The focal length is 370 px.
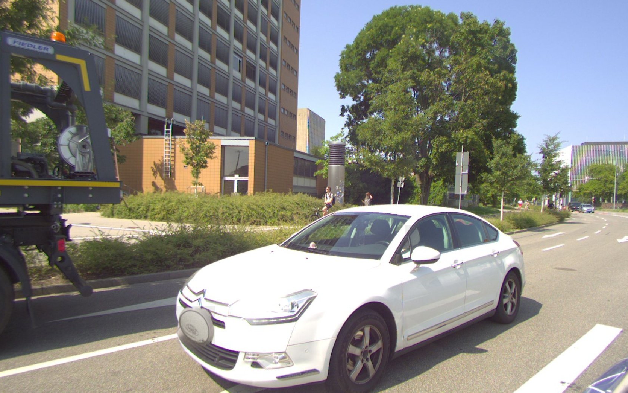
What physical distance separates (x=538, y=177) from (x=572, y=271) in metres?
26.2

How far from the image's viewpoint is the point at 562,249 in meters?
12.6

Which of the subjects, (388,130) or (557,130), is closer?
(388,130)

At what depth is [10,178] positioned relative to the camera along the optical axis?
349 centimetres

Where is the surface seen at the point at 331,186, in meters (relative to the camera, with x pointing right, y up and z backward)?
(0.78, 0.40, -16.58)

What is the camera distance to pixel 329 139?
81.2 ft

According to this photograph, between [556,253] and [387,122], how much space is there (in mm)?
6689

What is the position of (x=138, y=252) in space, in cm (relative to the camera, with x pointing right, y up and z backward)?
(-350, -108, -731)

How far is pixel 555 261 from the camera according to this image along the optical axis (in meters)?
10.1

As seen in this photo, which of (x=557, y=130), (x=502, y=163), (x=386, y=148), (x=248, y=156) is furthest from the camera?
(x=557, y=130)

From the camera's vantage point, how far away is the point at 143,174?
88.2 feet

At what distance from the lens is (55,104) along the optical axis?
5148 millimetres

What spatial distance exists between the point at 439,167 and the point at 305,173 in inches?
456

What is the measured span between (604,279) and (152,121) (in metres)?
33.6

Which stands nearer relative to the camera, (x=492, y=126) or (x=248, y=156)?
(x=248, y=156)

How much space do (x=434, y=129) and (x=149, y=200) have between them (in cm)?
2457

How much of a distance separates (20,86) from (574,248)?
15.6 metres

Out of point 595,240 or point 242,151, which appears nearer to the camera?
point 595,240

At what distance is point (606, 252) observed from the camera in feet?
39.2

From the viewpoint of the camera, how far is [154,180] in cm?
2671

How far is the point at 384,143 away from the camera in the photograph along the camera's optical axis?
12.9 meters

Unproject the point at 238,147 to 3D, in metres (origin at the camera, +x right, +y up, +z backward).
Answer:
(-5.57, 3.45, -27.39)

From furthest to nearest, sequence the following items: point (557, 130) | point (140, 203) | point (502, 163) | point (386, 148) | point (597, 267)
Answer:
1. point (557, 130)
2. point (502, 163)
3. point (140, 203)
4. point (386, 148)
5. point (597, 267)
